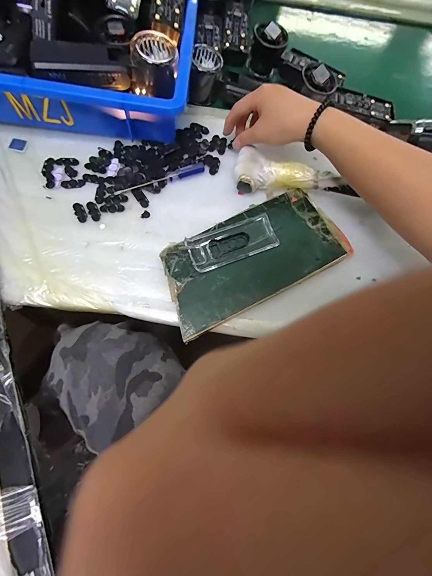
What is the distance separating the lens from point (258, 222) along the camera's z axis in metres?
0.324

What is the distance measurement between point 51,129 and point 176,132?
17.5 cm

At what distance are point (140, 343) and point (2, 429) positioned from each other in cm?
15.3

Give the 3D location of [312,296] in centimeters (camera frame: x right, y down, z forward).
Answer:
(11.9, 1.1, 33.0)

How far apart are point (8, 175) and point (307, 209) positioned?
394 millimetres

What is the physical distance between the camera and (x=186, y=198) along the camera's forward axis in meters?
0.360

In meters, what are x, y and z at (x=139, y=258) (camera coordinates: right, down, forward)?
(-0.096, -0.036, 0.332)

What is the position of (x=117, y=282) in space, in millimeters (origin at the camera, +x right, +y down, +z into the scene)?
(-118, -7, 319)

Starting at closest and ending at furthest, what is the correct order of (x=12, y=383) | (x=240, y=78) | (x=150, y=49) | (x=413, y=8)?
(x=12, y=383) < (x=150, y=49) < (x=240, y=78) < (x=413, y=8)

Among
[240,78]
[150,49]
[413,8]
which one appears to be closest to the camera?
[150,49]

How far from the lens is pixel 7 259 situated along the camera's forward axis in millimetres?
316

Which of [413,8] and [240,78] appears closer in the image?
[240,78]

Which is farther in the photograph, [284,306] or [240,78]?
[240,78]

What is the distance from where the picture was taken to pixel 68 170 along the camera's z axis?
0.361 m

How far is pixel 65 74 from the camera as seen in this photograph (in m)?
0.312

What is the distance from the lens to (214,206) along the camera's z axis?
0.359 m

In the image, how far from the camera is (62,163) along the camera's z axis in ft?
1.193

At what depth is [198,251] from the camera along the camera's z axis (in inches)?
12.12

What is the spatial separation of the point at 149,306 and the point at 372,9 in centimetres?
76.2

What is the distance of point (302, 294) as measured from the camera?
32.9 cm

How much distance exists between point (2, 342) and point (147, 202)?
0.230 m

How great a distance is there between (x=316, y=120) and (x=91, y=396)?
37.9 centimetres
